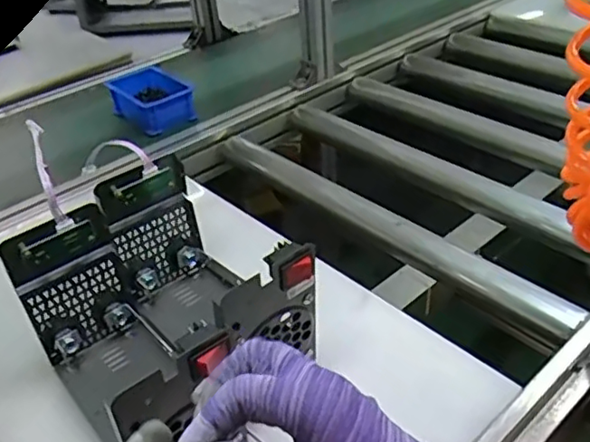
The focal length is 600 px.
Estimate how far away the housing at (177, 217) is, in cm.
57.2
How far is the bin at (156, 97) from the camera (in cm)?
101.9
